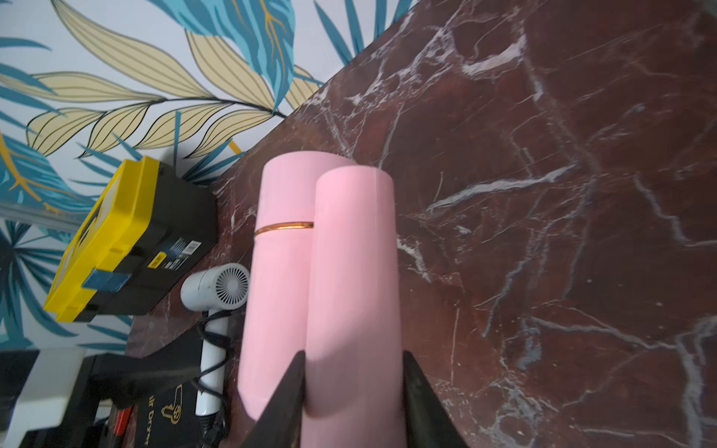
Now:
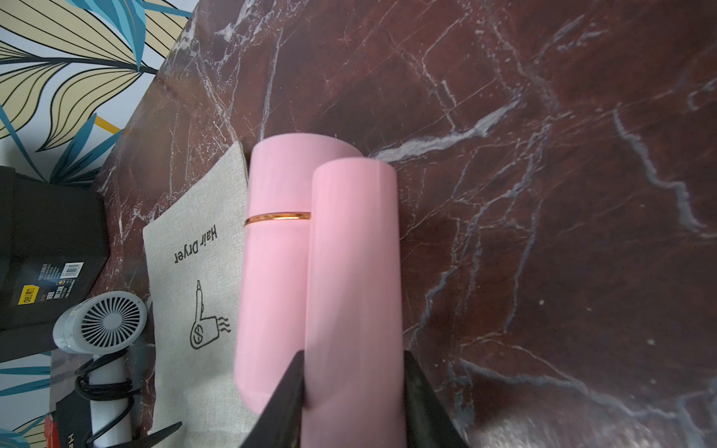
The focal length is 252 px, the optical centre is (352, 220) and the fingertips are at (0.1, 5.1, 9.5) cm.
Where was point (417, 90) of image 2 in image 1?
[505, 152]
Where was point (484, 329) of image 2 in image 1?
[549, 297]
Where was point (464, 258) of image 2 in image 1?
[536, 253]
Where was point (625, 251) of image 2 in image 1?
[642, 252]
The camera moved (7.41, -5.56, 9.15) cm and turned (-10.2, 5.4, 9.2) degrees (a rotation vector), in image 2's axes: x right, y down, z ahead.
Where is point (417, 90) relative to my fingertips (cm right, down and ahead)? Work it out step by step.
In image 1: (505, 152)
Lens distortion: small
With the camera's turn undone = (505, 152) rotated by (10.2, -5.4, -9.2) degrees = (468, 83)
Shift in x = 468 - 417 = 51 px
Pixels from centre = 468 - 352 = 116 px
Depth = (focal length · move right - pixels from centre · move ahead) / shift = (252 · 7.41 - 116 · 9.15) / 51 = (1867.32 - 1061.4) / 51 = 805.92 / 51 = 15.8 cm
Right of the camera ≈ 4.1 cm
Down from the camera ≈ -7.6 cm
Offset = (right, down, depth) - fingertips = (4.1, -7.6, 15.8) - (0.1, 5.1, 9.5) = (4.0, -12.7, 6.3) cm
Is that point where the fingertips would close? no
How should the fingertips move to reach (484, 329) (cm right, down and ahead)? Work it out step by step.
In image 1: (549, 297)
Lens distortion: small
With the camera's turn undone = (549, 297) rotated by (10.2, -5.4, -9.2) degrees = (514, 219)
Shift in y = 219 - 329 = -110 px
Pixels from centre = 219 - 220 = -1 px
Depth = (focal length · move down - pixels from centre · move ahead) / shift = (252 · (-5.56) - (-1) · 9.15) / (-110) = (-1401.12 - (-9.15)) / (-110) = -1391.97 / (-110) = 12.7 cm
Right of the camera ≈ 6.7 cm
Down from the camera ≈ 5.1 cm
Offset = (right, down, depth) - fingertips = (6.7, 5.1, 12.7) - (0.1, 5.1, 9.5) = (6.6, 0.0, 3.2) cm
Is that point where the fingertips would close? no
